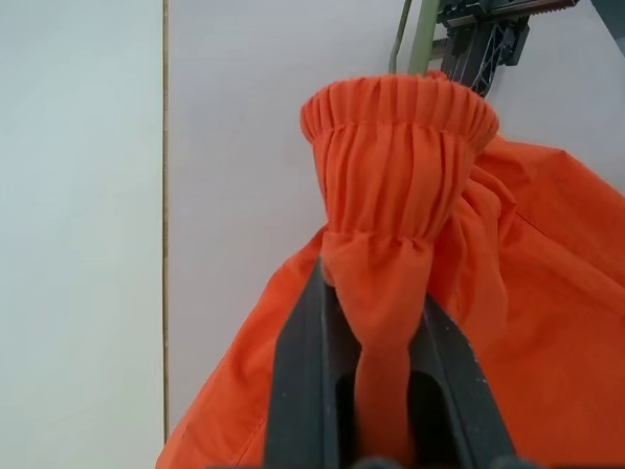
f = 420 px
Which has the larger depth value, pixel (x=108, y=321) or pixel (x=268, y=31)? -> Pixel (x=268, y=31).
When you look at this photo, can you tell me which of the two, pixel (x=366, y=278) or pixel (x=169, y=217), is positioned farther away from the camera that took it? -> Pixel (x=169, y=217).
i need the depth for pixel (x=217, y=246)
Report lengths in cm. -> 34 cm.
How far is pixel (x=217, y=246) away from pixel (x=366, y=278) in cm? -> 28 cm.
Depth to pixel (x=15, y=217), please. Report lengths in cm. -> 41 cm.
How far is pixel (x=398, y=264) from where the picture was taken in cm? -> 7 cm.
